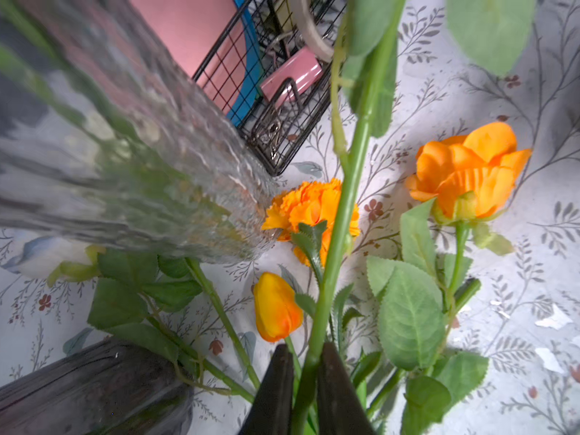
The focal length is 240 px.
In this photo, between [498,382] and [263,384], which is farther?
[498,382]

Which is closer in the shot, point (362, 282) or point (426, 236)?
point (426, 236)

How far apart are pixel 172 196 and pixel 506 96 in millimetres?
256

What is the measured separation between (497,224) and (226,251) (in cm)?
19.7

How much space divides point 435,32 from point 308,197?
7.72 inches

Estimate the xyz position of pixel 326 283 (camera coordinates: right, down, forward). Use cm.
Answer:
(1.1, 1.9, 7.5)

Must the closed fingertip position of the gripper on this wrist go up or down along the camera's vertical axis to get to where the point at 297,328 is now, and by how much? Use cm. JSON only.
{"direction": "down", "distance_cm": 3.1}

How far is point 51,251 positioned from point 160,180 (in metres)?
0.167

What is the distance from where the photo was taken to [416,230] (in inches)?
6.39

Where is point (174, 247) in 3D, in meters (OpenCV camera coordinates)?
(-0.056, 0.013, 0.122)

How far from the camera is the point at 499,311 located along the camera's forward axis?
0.164 meters

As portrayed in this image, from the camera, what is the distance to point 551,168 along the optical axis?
0.173m

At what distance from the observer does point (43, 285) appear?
0.250 metres

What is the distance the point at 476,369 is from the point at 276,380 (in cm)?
16.1

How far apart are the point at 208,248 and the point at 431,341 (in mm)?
143

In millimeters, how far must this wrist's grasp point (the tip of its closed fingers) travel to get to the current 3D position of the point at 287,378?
19

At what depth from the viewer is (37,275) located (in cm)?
18.8

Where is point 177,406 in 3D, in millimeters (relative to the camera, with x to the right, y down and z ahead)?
(-77, 122, 173)

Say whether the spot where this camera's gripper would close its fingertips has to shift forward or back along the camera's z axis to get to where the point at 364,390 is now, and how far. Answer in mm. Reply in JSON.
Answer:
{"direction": "forward", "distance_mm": 52}

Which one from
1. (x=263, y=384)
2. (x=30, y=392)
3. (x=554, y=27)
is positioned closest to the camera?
(x=263, y=384)

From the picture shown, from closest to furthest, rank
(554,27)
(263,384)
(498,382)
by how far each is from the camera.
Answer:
(263,384) < (498,382) < (554,27)

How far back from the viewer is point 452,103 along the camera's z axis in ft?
0.650

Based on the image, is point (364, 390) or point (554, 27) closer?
point (364, 390)

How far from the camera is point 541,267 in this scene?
0.164 meters

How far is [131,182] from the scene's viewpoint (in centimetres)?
7.4

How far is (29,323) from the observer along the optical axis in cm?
24.4

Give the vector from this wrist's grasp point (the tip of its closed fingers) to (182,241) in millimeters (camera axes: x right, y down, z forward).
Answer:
(-56, -39, 24)
